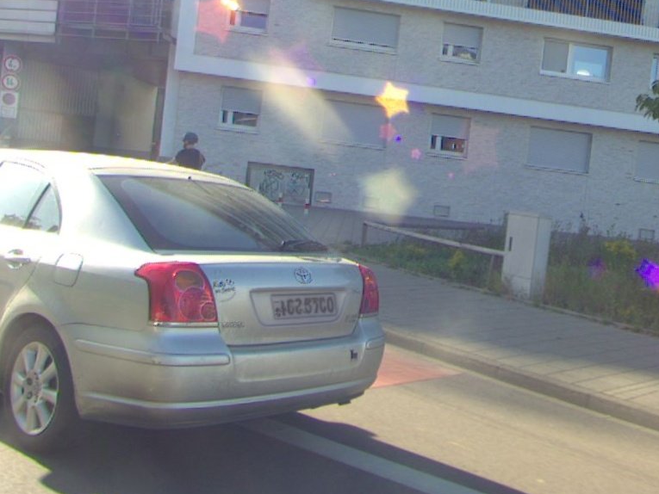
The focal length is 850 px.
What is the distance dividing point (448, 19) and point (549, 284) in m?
18.9

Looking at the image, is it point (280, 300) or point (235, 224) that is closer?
point (280, 300)

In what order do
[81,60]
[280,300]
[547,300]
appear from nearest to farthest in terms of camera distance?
[280,300] → [547,300] → [81,60]

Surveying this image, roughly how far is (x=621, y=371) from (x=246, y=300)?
4.67m

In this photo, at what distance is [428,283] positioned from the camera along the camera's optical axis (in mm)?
12332

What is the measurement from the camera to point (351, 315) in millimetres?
4296

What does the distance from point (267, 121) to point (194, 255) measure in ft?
83.5

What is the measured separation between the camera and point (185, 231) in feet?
14.0

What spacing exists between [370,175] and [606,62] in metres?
9.07

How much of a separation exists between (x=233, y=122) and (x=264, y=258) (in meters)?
25.7

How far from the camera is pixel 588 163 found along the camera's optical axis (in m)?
29.0

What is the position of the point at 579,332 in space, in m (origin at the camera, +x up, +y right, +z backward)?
(-0.92, 2.75, -9.12)

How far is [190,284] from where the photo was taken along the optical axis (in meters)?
3.96

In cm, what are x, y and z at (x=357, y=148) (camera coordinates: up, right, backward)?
(323, 100, -2920)

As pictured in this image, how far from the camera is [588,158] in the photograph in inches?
1143

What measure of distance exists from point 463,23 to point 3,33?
1569 centimetres

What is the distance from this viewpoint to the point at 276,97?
29.2 meters

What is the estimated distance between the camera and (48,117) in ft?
125

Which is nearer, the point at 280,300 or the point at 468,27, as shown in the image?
the point at 280,300

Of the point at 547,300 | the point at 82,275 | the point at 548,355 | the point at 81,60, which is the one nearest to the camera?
the point at 82,275

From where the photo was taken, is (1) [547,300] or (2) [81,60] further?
(2) [81,60]

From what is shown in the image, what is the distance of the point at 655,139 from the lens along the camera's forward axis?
28760 mm

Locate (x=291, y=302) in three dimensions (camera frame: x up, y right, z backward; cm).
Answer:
(-24, -16, -401)
